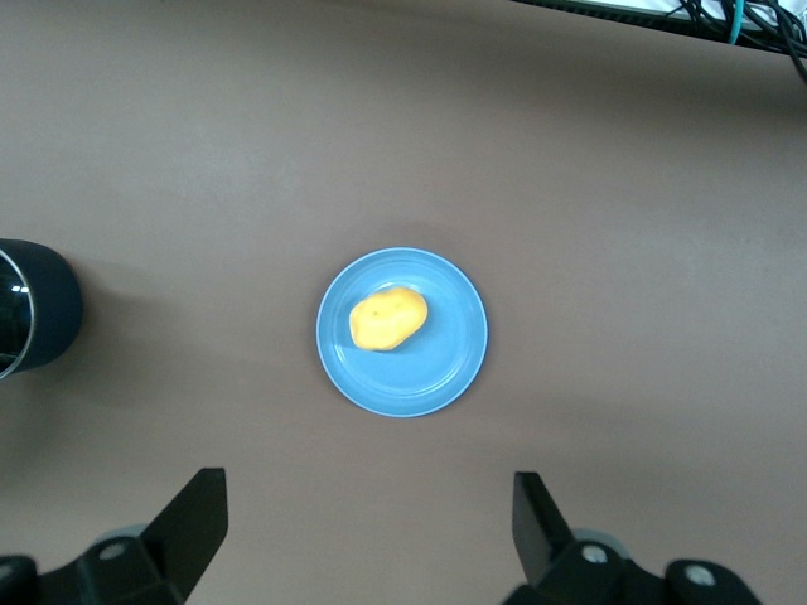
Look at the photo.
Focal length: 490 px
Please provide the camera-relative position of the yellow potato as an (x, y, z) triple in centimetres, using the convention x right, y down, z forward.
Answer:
[-1.7, 1.2, 53.9]
